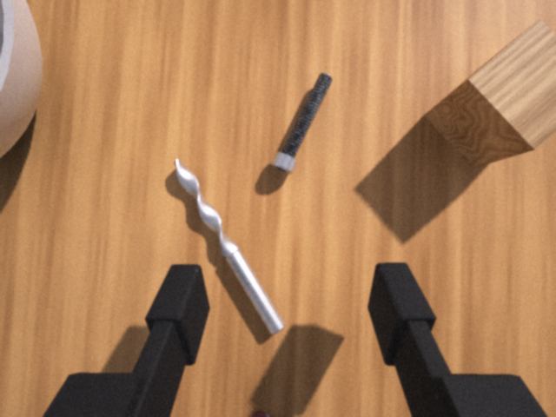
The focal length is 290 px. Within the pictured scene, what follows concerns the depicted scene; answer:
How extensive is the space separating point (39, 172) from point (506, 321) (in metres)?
0.194

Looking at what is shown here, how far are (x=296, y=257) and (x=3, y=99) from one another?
0.106m

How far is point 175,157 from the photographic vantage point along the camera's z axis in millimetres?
117

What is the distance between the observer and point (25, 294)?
11.7cm

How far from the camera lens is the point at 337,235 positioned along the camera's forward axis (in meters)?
0.113

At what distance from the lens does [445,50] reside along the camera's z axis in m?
0.116

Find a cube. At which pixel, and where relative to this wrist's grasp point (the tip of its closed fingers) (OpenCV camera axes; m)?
(504, 102), offset (0.064, -0.057, -0.008)

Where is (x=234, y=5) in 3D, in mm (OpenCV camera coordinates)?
(-18, -84, 120)

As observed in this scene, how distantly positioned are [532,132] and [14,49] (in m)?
0.155

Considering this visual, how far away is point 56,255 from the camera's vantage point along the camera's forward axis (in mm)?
117

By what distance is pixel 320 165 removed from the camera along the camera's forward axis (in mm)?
115

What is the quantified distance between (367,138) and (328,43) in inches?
1.66

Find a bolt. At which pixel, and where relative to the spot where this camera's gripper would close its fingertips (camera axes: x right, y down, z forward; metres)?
(302, 126), offset (0.006, -0.057, 0.016)

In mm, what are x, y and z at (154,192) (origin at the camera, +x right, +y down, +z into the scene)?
(-50, -7, 117)

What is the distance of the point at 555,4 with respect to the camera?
115 mm

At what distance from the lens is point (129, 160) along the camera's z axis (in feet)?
0.387
